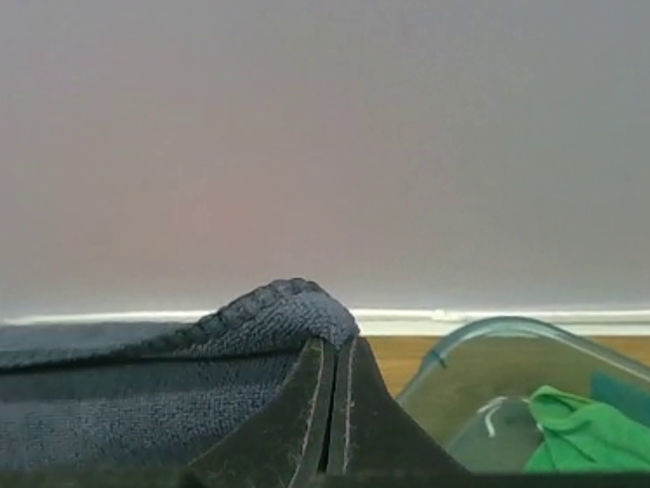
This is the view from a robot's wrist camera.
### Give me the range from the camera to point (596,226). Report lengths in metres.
0.581 metres

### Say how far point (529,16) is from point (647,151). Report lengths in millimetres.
150 millimetres

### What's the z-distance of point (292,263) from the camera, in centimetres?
70.9 centimetres

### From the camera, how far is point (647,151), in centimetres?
51.3 centimetres

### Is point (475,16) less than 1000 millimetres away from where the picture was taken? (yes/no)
yes

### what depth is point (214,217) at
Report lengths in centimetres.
68.2 centimetres

